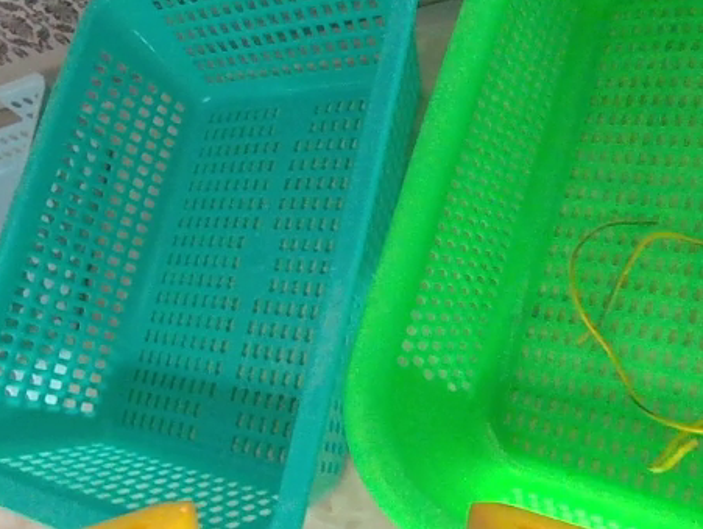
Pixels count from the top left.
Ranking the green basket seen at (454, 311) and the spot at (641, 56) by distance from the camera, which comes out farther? the spot at (641, 56)
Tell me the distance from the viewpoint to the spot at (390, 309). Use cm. 26.6cm
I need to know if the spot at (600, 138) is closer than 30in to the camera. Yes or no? yes
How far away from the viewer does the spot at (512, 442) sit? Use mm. 312mm
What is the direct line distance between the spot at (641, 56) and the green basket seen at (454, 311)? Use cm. 18.9cm
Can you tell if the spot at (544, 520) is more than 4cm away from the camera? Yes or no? yes
